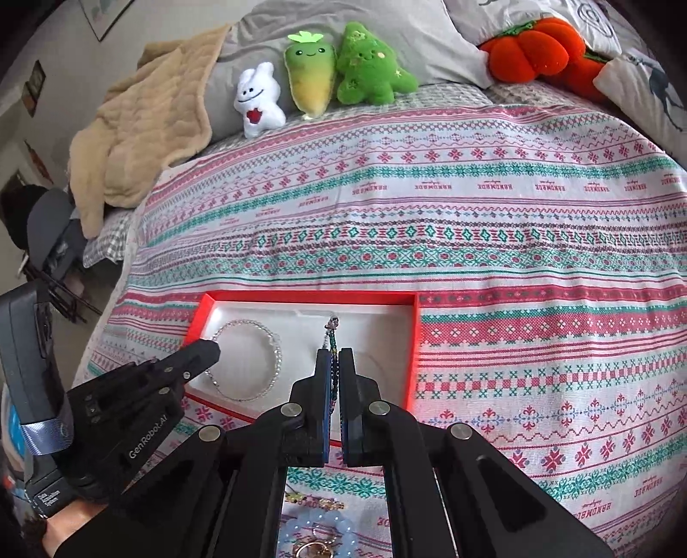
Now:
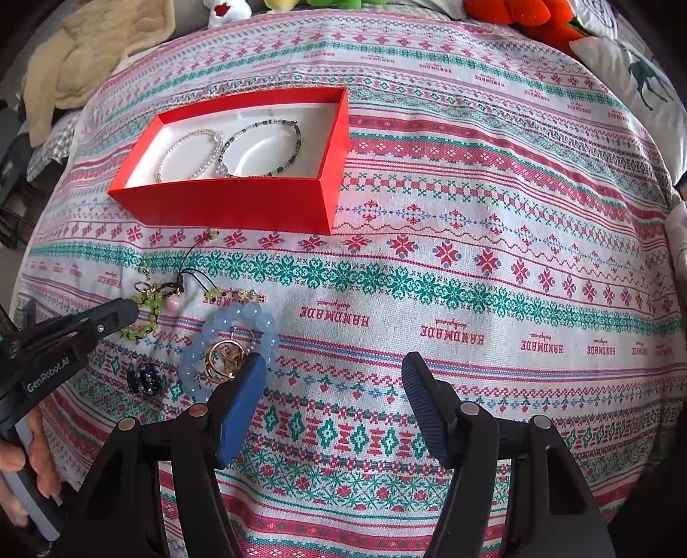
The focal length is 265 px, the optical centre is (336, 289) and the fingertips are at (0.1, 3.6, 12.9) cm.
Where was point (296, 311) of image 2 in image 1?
[373, 520]
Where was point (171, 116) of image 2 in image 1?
[223, 296]
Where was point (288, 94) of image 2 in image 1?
[352, 295]
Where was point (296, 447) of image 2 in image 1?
out of view
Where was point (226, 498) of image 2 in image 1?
out of view
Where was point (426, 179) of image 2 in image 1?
[502, 374]
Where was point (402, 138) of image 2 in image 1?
[477, 317]
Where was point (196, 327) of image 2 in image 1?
[281, 520]
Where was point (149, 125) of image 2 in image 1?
[200, 294]
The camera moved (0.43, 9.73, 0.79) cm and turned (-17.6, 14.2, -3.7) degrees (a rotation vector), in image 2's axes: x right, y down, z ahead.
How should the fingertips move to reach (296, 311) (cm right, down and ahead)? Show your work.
In image 1: (373, 520)
Lens distortion: too large to triangulate
Depth ≈ 15.9 cm
Right of the camera = (x − centre x) × depth ÷ focal length = (296 − 336) × 15.9 ÷ 265 = -2.4 cm
Down from the camera = (y − centre y) × depth ÷ focal length = (311 − 289) × 15.9 ÷ 265 = 1.3 cm
From the fingertips = (right, down, depth) − fingertips = (-2.4, 1.3, 15.9) − (0.1, 3.6, 12.9) = (-2.5, -2.3, 3.0) cm
Between the fingers? no
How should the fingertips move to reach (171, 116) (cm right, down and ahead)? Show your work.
In image 1: (223, 296)
Lens distortion: too large to triangulate
Depth ≈ 17.1 cm
Right of the camera ≈ -15.3 cm
Down from the camera ≈ -16.2 cm
From the fingertips = (right, down, depth) − fingertips = (-15.3, -16.2, 17.1) − (0.1, 3.6, 12.9) = (-15.4, -19.8, 4.2) cm
Between the fingers? no
